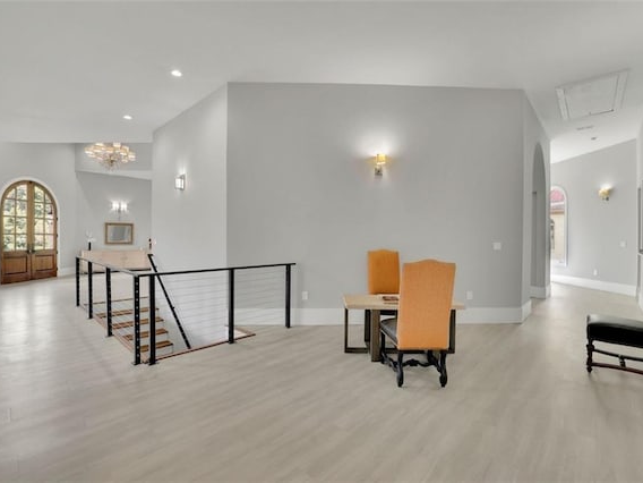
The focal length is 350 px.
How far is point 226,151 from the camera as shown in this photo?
16.2ft

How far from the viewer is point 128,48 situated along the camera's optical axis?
12.8 ft

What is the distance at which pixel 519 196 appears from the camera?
17.0ft

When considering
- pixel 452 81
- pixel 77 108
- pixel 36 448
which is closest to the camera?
pixel 36 448

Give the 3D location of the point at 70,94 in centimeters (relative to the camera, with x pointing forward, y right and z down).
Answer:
(515, -366, -214)

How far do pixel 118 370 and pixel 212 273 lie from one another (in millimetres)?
2422

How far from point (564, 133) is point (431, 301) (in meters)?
6.17

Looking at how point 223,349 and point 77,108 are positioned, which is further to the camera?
point 77,108

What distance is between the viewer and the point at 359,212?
16.6ft

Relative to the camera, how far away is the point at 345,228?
16.6 feet

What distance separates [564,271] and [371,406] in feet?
30.4

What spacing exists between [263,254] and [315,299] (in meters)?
0.98

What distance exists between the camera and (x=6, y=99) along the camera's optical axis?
5.34 meters

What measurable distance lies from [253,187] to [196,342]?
2.82m

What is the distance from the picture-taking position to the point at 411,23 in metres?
3.47

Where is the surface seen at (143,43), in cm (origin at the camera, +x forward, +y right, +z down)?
(381, -192, -213)

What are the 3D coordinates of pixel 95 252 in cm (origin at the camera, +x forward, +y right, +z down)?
(1074, -687, 33)

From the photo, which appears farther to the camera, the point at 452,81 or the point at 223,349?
the point at 452,81

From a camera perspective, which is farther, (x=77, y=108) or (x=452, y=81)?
(x=77, y=108)

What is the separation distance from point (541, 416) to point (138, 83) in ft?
18.9

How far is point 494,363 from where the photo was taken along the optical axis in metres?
3.63

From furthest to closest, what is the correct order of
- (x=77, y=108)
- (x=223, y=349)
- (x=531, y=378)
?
(x=77, y=108) → (x=223, y=349) → (x=531, y=378)

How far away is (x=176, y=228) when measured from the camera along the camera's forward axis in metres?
6.24
